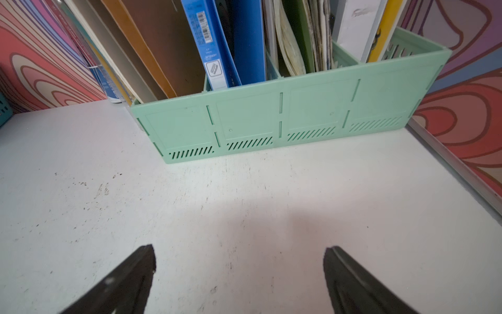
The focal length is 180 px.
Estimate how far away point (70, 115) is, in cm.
37.7
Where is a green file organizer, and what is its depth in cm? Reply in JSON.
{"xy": [271, 119], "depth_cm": 20.9}
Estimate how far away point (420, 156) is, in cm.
21.1
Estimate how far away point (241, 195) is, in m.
0.205
